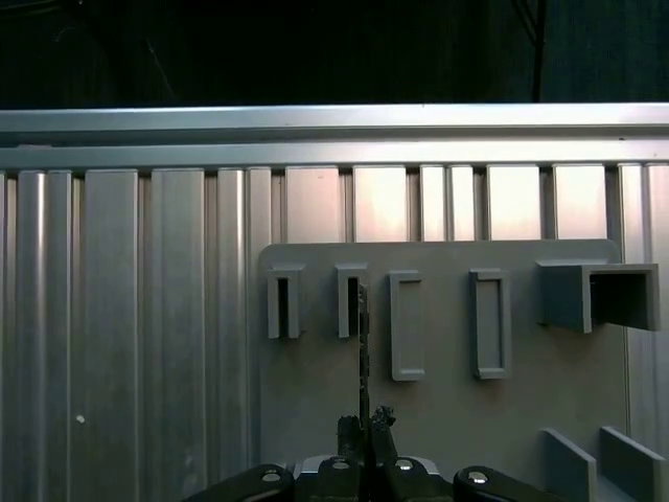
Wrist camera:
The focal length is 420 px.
Question: Quick sanity check: the table seen at [127, 315] more than 50 centimetres out from the camera? Answer yes or no.
Answer: No.

Question: What is the distance between the camera and the plate seen at [304, 409]? Tell me briefly.
Answer: In this image, the depth of the plate seen at [304, 409] is roughly 23.4 centimetres.

Question: the camera and point [229, 320] less than 40 centimetres apart? Answer yes or no.
Answer: Yes.

Question: Quick one: depth of point [370, 64]? Tell me briefly.
Answer: The range from the camera to point [370, 64] is 107.1 centimetres.

Question: In this picture, how far from the camera is point [666, 192]? Tell me briefly.
Answer: Point [666, 192] has a depth from the camera of 24.5 centimetres.

